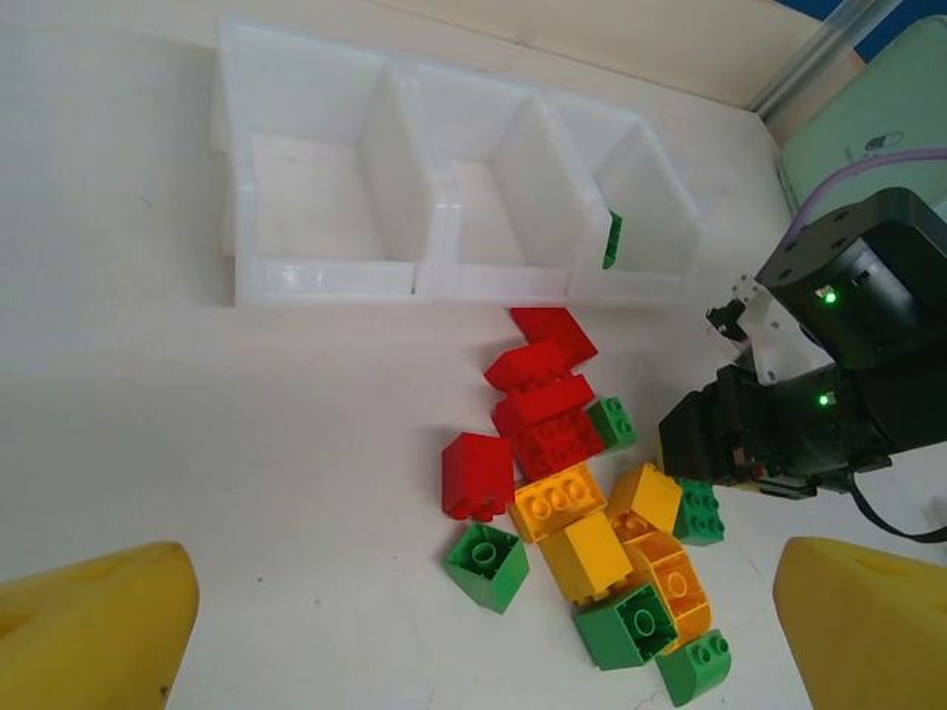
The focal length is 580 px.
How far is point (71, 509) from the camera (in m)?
0.26
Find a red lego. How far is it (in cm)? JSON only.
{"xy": [475, 462], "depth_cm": 32.2}
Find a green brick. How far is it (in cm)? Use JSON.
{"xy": [489, 565], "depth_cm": 30.6}
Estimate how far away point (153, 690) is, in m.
0.08
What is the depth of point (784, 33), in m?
0.81
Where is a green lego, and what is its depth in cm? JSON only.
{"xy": [696, 669], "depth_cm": 32.0}
